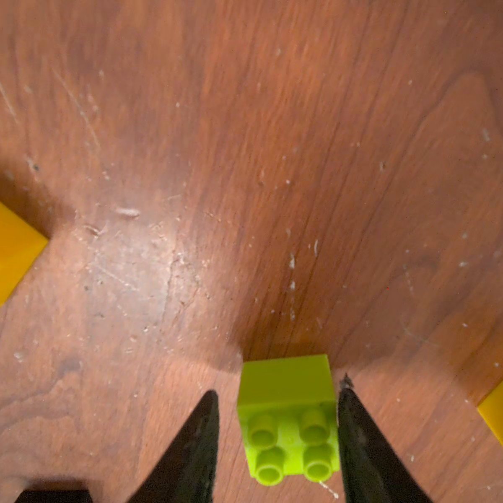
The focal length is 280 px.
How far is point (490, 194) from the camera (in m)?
0.083
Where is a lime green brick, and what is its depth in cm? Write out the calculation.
Location: (289, 418)
Edge pixels: (241, 426), (337, 417)
Apparent size = sqrt((337 - 241)**2 + (426 - 417)**2) = 96 px
Physical size ~ 3.0 cm
Depth = focal length * physical size / apparent size = 280 * 3.0 / 96 = 8.8 cm
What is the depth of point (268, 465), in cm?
8.7
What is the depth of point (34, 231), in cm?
8.4
